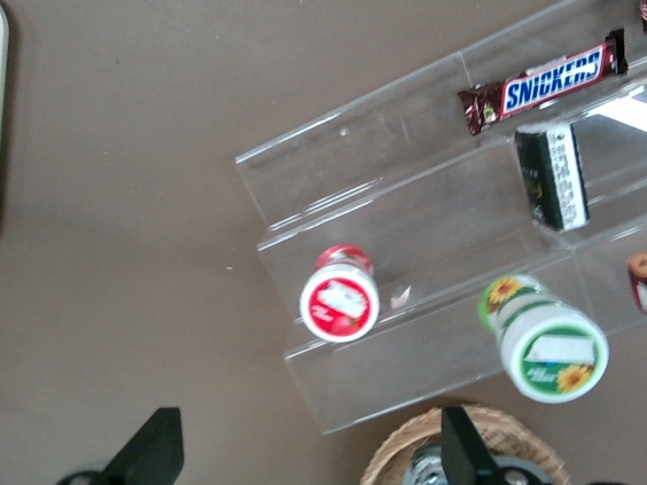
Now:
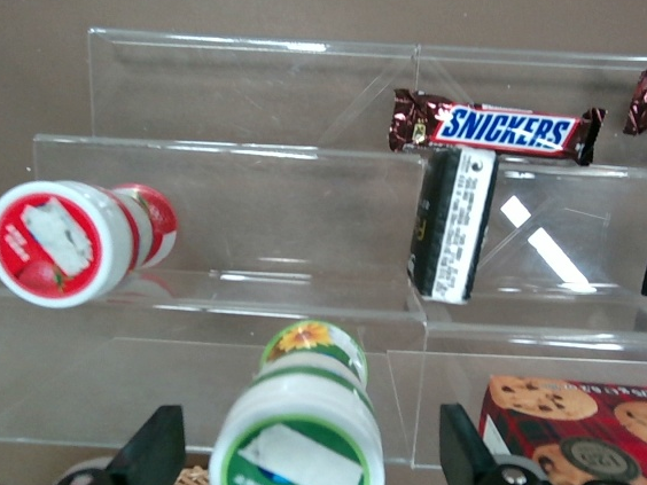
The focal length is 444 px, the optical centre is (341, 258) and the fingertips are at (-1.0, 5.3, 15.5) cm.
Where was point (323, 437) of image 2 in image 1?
[563, 333]
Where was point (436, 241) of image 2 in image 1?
[553, 195]
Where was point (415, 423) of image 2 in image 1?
[590, 311]
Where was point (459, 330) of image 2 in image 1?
[593, 242]
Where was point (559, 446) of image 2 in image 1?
out of view
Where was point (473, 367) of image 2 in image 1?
[611, 261]
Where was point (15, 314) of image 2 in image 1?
[326, 354]
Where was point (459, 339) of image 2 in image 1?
[596, 248]
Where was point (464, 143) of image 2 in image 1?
[526, 107]
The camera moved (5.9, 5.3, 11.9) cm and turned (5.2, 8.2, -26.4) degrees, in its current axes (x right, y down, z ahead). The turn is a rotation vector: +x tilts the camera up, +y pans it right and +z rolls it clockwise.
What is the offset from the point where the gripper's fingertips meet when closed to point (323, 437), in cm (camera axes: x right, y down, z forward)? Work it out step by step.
Match in image 1: (563, 333)
Lens distortion: small
Corrected for the turn = (563, 333) rotated by (-5.2, -8.2, 26.4) degrees = (433, 444)
Parallax in x = 433 - 323 = 110 px
Pixels from centre = 433 - 341 = 92 px
Depth = (focal length · move right - pixels from centre · move ahead) / parallax = (444 · 5.9 - 92 · 11.9) / 110 = (2619.6 - 1094.8) / 110 = 1524.8 / 110 = 13.9 cm
Right of the camera = (x - centre x) · depth / focal length = (323 - 341) · 13.9 / 444 = -0.6 cm
Down from the camera = (y - centre y) · depth / focal length = (437 - 258) · 13.9 / 444 = 5.6 cm
Offset = (right, down, depth) - fingertips = (-0.6, 5.6, 13.9) - (-1.0, 5.3, 15.5) = (0.4, 0.3, -1.6) cm
Would the fingertips close on that exact spot? yes
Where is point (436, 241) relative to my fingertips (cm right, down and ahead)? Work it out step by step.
Match in image 1: (553, 195)
Lens distortion: small
Corrected for the turn = (553, 195) rotated by (-5.2, -8.2, 26.4) degrees = (478, 318)
Parallax in y = 318 - 241 = 77 px
Pixels from centre = 318 - 258 = 60 px
Depth = (focal length · move down - pixels from centre · move ahead) / parallax = (444 · 5.3 - 60 · 11.9) / 77 = (2353.2 - 714) / 77 = 1639.2 / 77 = 21.3 cm
Right of the camera = (x - centre x) · depth / focal length = (436 - 341) · 21.3 / 444 = 4.6 cm
Down from the camera = (y - centre y) · depth / focal length = (241 - 258) · 21.3 / 444 = -0.8 cm
Offset = (right, down, depth) - fingertips = (4.6, -0.8, 21.3) - (-1.0, 5.3, 15.5) = (5.6, -6.1, 5.8) cm
Would the fingertips close on that exact spot? no
